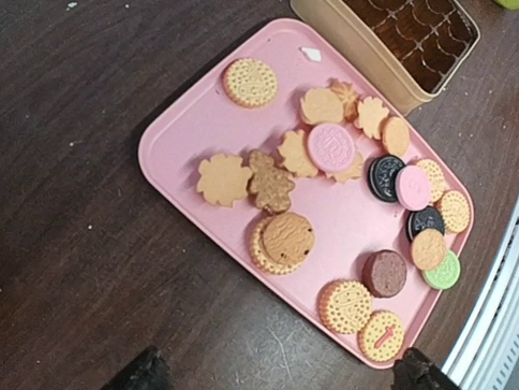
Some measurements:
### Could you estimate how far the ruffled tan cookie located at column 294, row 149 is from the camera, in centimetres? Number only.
30.1

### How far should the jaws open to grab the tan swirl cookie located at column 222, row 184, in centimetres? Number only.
3.7

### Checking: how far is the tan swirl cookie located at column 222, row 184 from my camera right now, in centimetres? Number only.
27.7

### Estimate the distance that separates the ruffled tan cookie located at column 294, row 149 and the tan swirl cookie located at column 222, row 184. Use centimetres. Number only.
6.8

